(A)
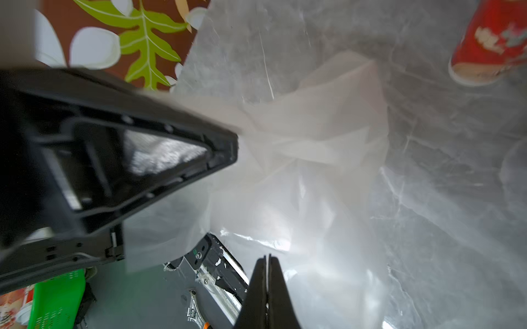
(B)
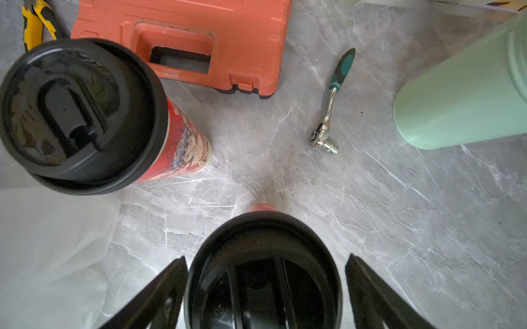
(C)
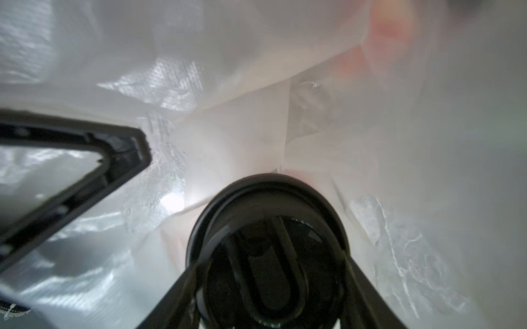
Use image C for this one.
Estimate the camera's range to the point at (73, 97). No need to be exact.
11 inches.
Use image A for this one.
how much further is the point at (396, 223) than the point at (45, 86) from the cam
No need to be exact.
8 inches.
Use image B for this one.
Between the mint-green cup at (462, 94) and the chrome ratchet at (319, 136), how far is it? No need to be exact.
6 inches.
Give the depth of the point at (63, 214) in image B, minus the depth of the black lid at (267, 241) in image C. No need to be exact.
7 inches.
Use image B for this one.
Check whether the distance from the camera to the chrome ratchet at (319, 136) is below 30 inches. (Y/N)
Y.
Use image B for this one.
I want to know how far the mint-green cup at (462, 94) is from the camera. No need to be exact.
7 inches.
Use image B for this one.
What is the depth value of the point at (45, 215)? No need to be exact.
11 inches.
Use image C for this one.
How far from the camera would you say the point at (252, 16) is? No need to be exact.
11 inches.
